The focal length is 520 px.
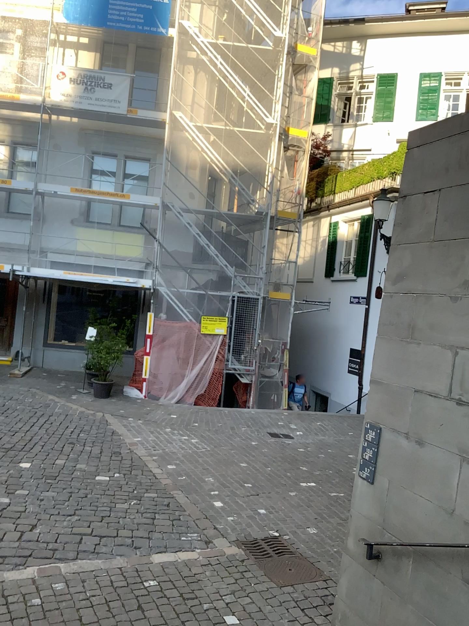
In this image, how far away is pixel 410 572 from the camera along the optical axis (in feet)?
9.41

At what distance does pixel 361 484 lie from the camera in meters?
3.37

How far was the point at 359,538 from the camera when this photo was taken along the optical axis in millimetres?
3316

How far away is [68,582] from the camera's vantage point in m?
4.09

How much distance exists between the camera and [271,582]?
4359 mm

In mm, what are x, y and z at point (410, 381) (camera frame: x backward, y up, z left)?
(-3045, -439, -1030)

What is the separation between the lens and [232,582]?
14.1 feet

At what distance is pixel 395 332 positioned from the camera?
3.21 metres

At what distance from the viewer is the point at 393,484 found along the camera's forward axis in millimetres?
3076

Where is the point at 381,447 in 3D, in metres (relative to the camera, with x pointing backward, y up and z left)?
(-3.22, -0.87, -0.91)

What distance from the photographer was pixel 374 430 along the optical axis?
3307 millimetres

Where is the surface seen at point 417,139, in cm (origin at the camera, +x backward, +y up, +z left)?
(-318, 102, -112)

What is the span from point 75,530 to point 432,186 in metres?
4.27

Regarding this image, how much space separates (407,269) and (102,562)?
3463mm
